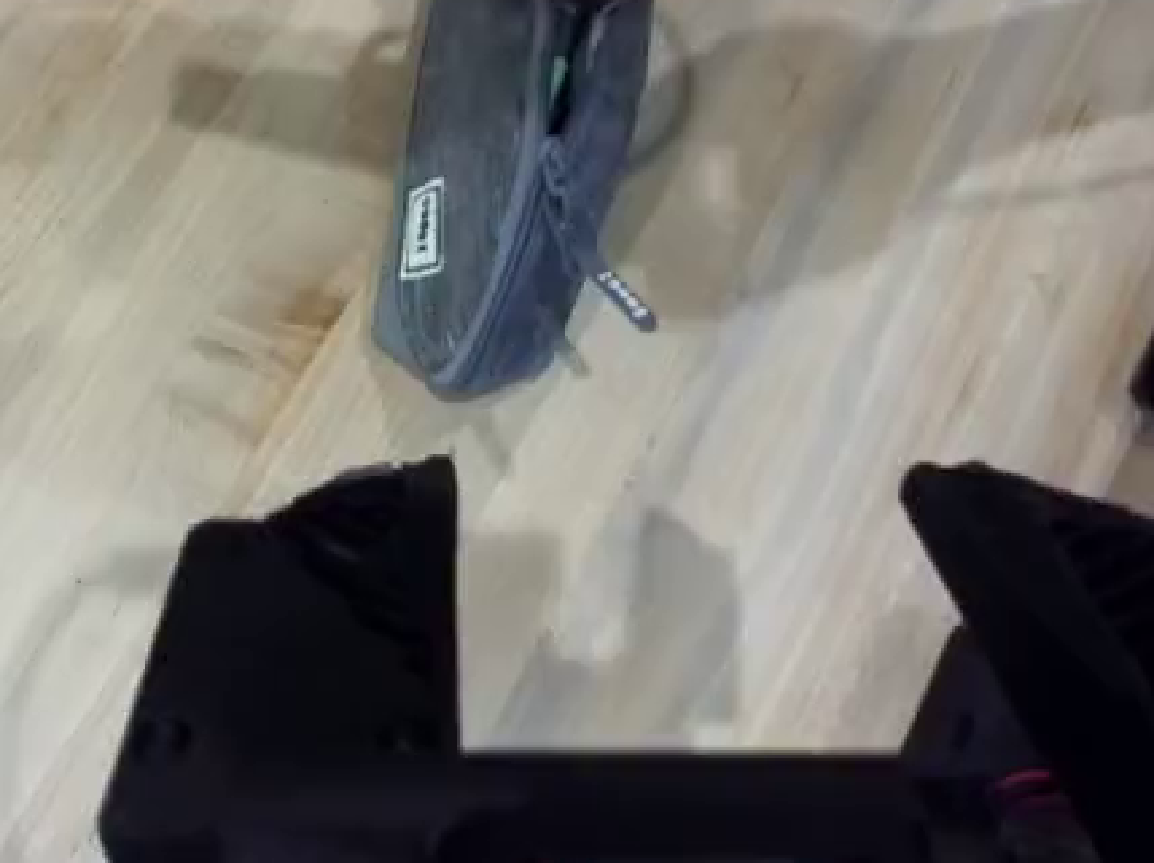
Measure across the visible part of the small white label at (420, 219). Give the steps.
Actual size ≈ 3.4 cm
Opposite edges: (420, 186), (420, 278)
Size in pixels = 278 − 186 = 92 px
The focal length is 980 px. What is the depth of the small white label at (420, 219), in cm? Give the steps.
Distance = focal length × actual size ÷ size in pixels = 980 × 3.4 ÷ 92 = 36.2 cm
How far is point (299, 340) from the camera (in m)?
0.40
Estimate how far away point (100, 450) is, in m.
0.39
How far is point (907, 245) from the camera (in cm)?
44.2
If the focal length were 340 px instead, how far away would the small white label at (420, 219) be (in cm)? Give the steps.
Distance = focal length × actual size ÷ size in pixels = 340 × 3.4 ÷ 92 = 12.6 cm
